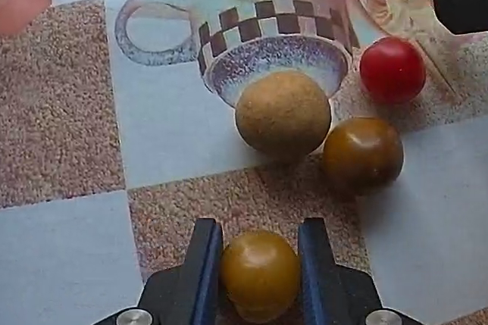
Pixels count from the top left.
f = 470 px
Prompt: The brown fruit at pixel 363,149 sits toward which compass direction, west or east, if this photo was taken with the camera level and looking south?
Response: West.

Prompt: In normalised coordinates running from -1 at the right edge to +1 at the left edge, is the brown fruit at pixel 363,149's horizontal coordinate negative or positive?
Response: Negative.

